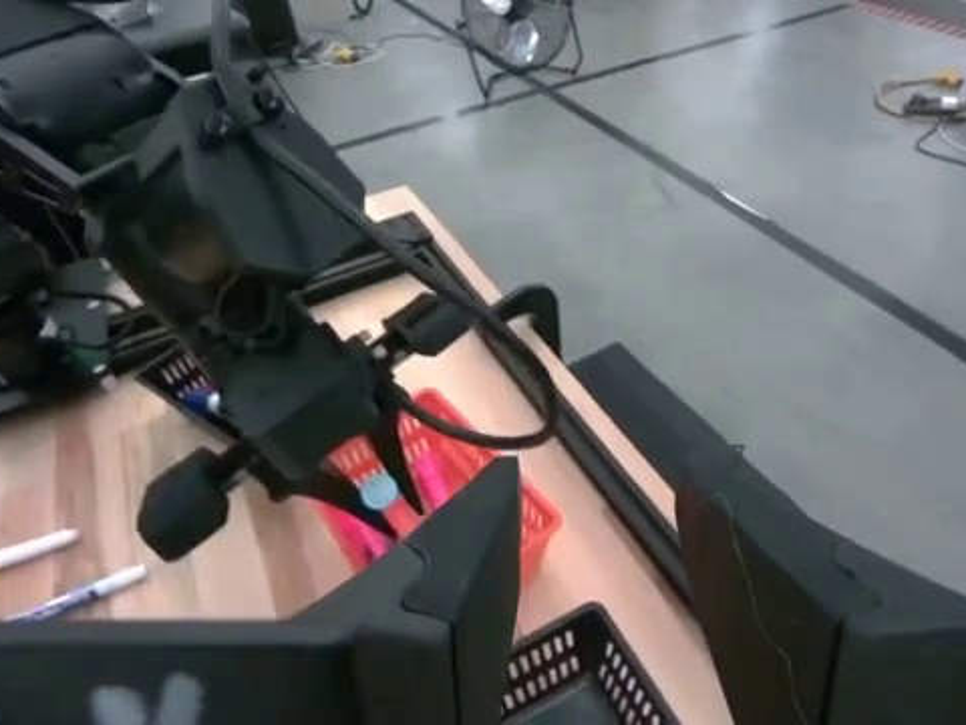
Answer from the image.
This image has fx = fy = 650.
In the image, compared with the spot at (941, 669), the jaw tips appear higher.
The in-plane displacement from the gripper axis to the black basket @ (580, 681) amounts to 0.6 in right and 9.5 in down.
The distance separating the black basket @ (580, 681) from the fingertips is 12.1 in.
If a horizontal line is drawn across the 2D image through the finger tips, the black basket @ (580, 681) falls below it.
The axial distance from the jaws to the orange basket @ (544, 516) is 9.7 in.
